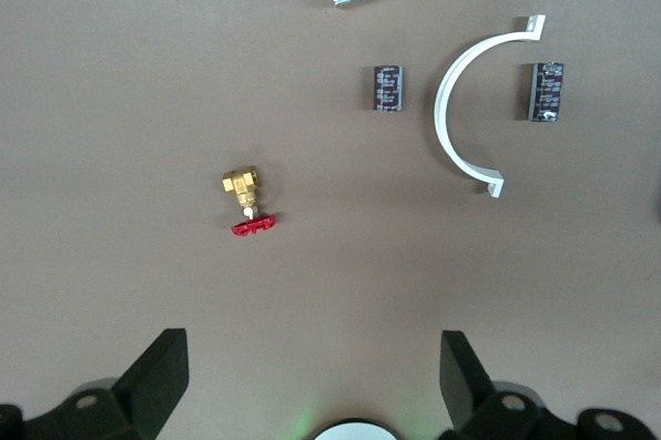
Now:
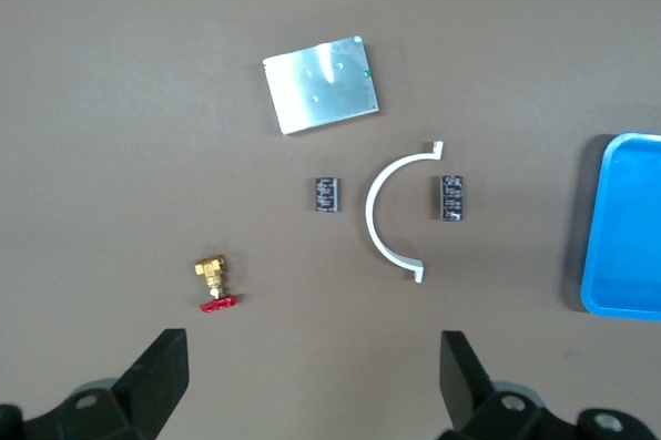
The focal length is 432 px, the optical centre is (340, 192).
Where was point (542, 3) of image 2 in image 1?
out of view
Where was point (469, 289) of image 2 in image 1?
[552, 204]
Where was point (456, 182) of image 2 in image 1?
[556, 71]
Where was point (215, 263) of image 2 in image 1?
[248, 177]
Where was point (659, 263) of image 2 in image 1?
out of view
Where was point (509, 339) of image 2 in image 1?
[591, 260]
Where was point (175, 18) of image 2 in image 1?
out of view
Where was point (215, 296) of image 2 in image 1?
[249, 216]
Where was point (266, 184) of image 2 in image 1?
[309, 75]
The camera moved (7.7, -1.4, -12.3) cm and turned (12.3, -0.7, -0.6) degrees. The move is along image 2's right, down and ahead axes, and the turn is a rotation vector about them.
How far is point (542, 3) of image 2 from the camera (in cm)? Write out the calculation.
Match in image 1: out of view, so can't triangulate
Estimated depth ≈ 58.6 cm
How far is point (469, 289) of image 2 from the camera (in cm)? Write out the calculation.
Match in image 1: (552, 204)
Lens distortion: small
With the camera's turn undone = (552, 204) rotated by (-12.3, 0.7, 0.6) degrees = (565, 302)
Disparity in x = 565 - 469 = 96 px
Pixels from centre = 565 - 340 = 225 px
Depth = (focal length · move right - pixels from centre · move ahead) / disparity = (432 · 7.7 - 225 · (-12.3)) / 96 = (3326.4 - (-2767.5)) / 96 = 6093.9 / 96 = 63.5 cm
